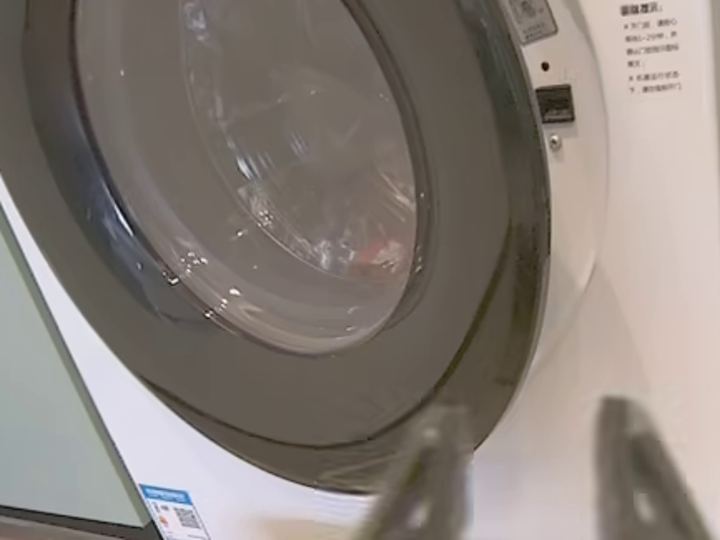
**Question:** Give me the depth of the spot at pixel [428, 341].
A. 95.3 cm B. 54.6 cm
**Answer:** B. 54.6 cm

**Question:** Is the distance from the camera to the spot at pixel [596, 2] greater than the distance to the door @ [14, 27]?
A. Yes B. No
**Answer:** B. No

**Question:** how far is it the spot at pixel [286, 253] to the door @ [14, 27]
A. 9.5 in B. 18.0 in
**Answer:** A. 9.5 in

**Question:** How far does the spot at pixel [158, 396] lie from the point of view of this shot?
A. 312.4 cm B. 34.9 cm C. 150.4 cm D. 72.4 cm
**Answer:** D. 72.4 cm

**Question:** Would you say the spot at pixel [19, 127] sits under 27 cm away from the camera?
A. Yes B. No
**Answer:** B. No

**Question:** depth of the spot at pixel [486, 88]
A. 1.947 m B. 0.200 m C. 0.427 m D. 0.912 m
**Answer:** C. 0.427 m

